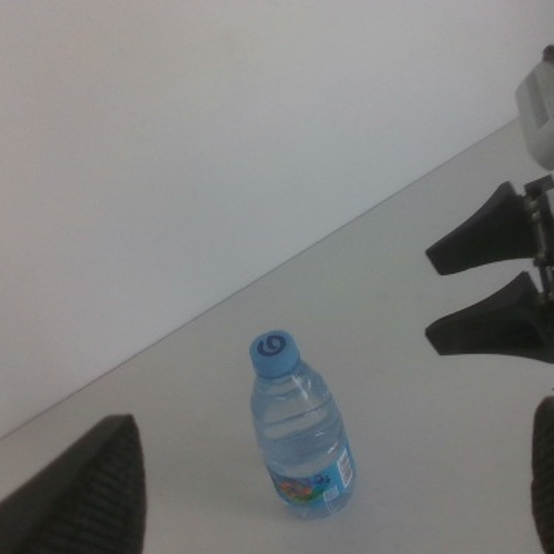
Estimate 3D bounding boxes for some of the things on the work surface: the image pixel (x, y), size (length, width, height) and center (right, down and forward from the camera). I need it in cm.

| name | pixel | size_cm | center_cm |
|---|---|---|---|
| clear plastic water bottle | [302, 442] | [6.0, 3.6, 16.8] | [1.8, 11.8, 49.6] |

